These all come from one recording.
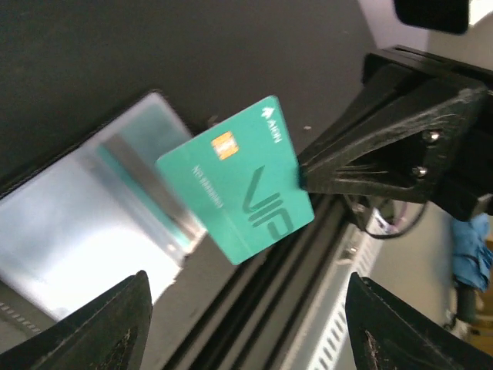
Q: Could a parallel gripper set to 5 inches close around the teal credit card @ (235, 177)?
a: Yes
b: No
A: a
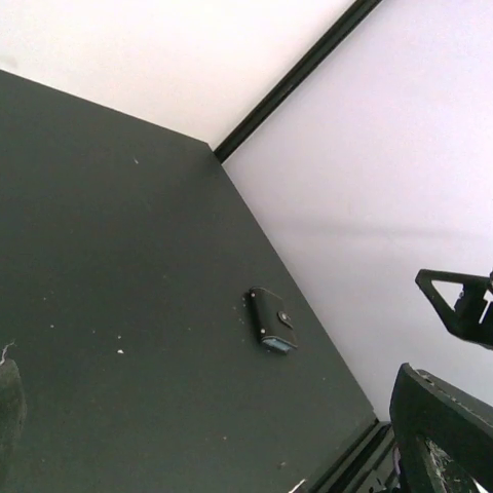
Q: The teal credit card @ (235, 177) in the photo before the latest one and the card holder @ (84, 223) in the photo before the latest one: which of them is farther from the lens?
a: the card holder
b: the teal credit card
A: a
